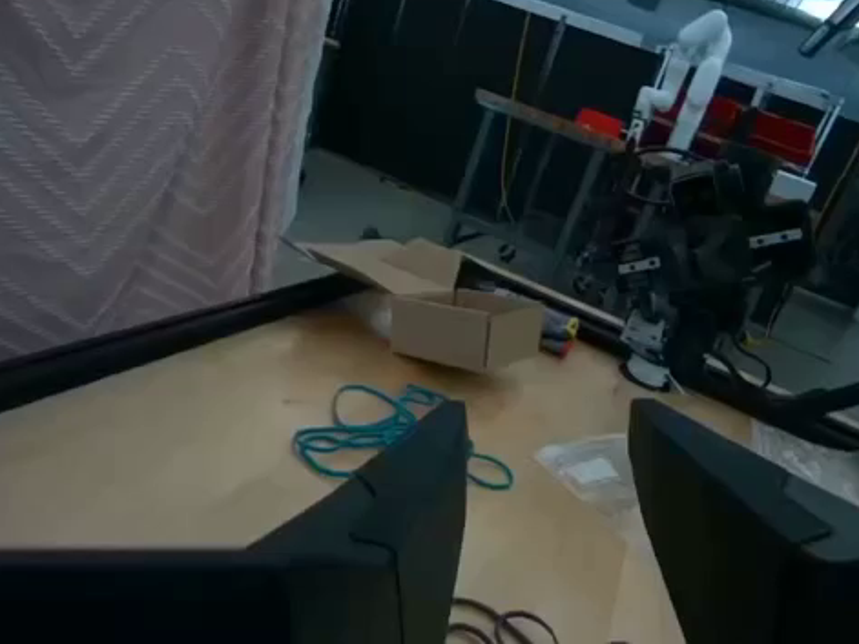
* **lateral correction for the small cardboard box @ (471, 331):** Left
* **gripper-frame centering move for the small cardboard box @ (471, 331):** Left: 1.3 in, then down: 4.8 in
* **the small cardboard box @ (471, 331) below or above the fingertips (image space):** Above
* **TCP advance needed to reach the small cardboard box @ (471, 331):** 14.5 in
